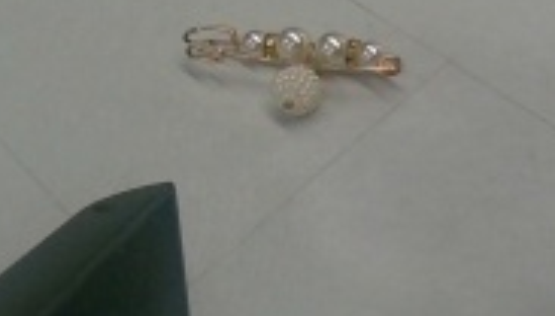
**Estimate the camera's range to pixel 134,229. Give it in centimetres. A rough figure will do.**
8 cm

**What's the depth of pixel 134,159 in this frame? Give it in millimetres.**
169 mm

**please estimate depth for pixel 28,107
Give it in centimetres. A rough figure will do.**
19 cm

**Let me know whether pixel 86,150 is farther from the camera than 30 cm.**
no

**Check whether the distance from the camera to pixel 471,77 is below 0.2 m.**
yes

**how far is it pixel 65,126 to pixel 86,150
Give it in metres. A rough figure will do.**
0.01 m

